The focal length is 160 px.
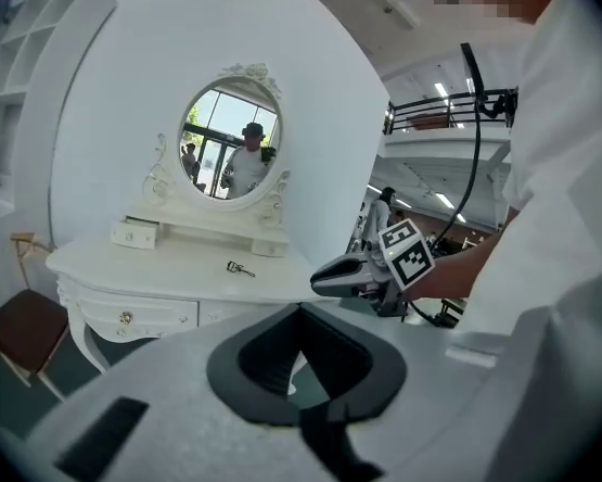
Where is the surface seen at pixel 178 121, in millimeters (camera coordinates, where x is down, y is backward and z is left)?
(-482, -462, 497)

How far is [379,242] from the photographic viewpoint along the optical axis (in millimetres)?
275

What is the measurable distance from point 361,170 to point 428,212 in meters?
5.486

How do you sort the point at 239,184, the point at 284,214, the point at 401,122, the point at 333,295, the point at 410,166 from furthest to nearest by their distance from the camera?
the point at 410,166 > the point at 401,122 > the point at 284,214 > the point at 239,184 > the point at 333,295

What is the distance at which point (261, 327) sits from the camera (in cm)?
7.9

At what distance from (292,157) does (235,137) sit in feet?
0.958

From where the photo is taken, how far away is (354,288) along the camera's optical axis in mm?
267

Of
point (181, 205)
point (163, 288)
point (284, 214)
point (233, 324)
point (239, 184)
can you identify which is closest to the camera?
point (233, 324)

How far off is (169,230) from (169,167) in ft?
0.899

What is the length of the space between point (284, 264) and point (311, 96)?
85.7cm

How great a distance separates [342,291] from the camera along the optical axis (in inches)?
10.62

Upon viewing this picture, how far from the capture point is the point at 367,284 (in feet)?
0.840

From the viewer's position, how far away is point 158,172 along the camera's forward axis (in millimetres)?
510

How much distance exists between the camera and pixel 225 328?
7.6 centimetres

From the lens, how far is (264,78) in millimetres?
521

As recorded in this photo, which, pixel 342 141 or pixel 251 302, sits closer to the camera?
pixel 251 302

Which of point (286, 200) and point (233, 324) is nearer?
point (233, 324)

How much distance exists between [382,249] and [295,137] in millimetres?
714

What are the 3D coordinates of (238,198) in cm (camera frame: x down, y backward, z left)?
(-20.5, -73.7, 30.3)

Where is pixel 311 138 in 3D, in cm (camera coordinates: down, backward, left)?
(-52.8, -75.2, -6.1)

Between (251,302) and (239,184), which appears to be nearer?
(251,302)

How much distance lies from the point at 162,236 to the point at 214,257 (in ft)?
0.820

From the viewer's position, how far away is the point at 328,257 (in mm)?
1119
